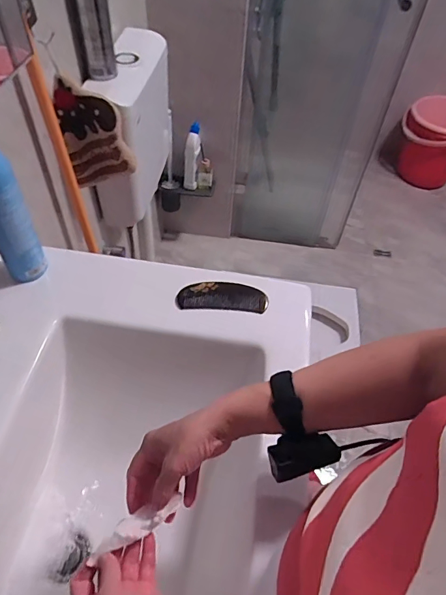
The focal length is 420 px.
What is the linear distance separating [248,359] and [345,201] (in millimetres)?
1547

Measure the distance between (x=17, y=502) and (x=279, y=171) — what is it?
6.288 feet

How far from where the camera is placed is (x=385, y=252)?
1868 mm

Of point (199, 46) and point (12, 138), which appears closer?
point (12, 138)

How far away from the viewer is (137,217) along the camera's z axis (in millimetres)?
1163

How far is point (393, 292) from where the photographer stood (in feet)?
5.684

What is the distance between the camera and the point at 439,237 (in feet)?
6.280

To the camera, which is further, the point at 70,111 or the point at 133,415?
the point at 70,111

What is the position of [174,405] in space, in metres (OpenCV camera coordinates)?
(-0.076, 0.169, 0.663)

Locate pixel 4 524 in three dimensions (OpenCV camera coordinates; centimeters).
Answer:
(-31.4, 32.7, 61.2)

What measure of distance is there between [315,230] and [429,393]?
1.586m

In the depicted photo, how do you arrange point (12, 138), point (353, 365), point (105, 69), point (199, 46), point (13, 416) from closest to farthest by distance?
point (353, 365)
point (13, 416)
point (12, 138)
point (105, 69)
point (199, 46)

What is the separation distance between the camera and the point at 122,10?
1.318 m

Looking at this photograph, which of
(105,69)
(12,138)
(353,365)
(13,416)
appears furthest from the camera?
(105,69)

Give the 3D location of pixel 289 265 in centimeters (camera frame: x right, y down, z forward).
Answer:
(29.0, -14.0, 184.0)

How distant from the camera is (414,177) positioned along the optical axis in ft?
6.648

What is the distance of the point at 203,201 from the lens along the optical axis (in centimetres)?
169.9

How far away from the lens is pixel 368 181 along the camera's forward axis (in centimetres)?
198.1

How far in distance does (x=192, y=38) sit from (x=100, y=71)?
684 millimetres

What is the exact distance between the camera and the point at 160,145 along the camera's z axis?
1473 millimetres

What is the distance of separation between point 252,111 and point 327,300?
80.1 centimetres

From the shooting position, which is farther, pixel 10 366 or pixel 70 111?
pixel 70 111

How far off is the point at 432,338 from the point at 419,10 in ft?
6.378
